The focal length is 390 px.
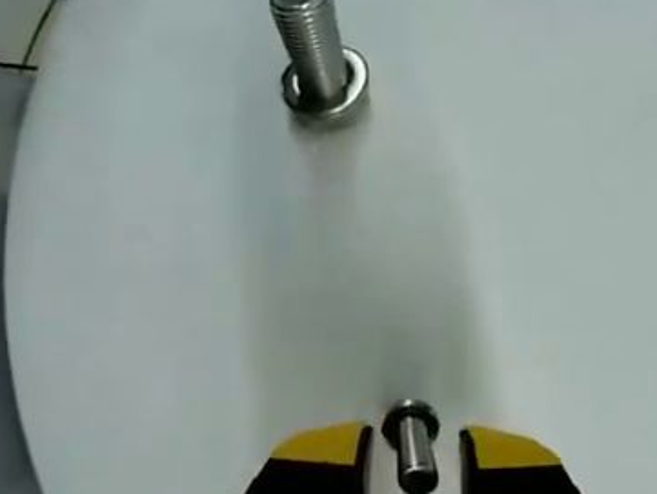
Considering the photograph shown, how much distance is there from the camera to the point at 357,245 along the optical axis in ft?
0.486

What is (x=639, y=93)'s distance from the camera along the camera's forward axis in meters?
0.138

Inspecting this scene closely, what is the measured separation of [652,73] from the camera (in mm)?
139

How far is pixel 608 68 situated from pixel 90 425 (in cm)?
32.2

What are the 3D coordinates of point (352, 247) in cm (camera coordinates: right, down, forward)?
(0.9, 0.0, 14.8)

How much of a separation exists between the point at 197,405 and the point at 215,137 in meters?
0.117

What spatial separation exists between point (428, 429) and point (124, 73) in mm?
244

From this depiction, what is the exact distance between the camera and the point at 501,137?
146 mm

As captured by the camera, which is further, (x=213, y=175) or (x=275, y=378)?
(x=213, y=175)

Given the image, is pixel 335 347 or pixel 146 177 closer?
pixel 335 347

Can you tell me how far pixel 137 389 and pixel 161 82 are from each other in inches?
6.07

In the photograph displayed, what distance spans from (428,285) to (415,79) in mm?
91

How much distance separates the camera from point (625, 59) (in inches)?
5.64

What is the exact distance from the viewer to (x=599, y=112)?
141mm

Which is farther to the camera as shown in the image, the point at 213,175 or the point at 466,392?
the point at 213,175

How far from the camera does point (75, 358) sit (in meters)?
0.164

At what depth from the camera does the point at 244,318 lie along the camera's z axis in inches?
5.93

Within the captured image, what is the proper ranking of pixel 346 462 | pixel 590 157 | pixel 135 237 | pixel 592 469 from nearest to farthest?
pixel 346 462
pixel 592 469
pixel 590 157
pixel 135 237

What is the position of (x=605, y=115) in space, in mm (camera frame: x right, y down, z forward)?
(126, -65, 140)

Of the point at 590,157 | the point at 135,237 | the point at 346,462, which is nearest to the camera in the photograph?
the point at 346,462

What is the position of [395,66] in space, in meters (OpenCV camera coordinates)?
(0.028, -0.083, 0.161)

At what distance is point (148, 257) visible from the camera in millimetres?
165
